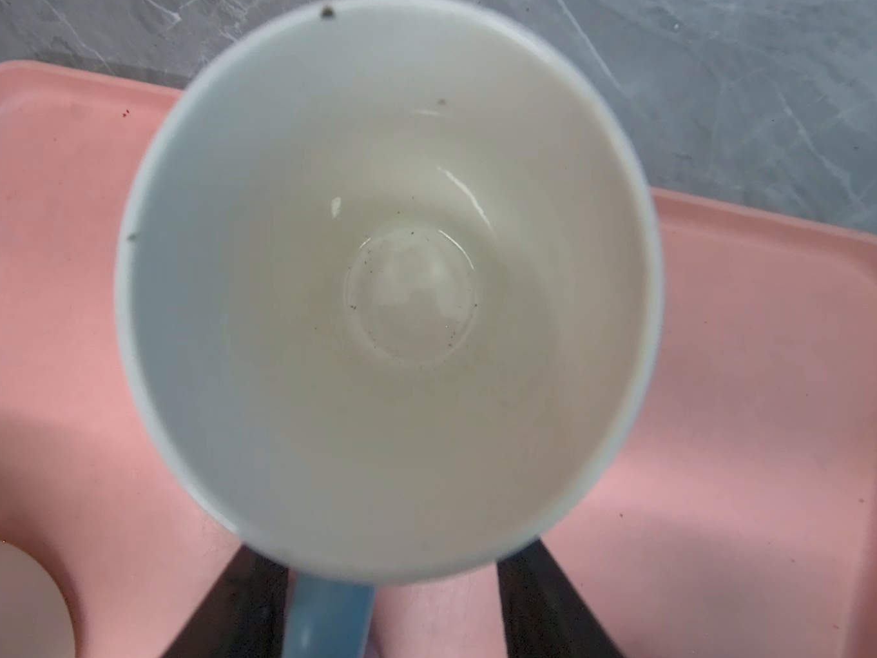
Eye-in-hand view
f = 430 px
* **the light blue cup at x=384, y=286 separation from fingertips:** 0.084 metres
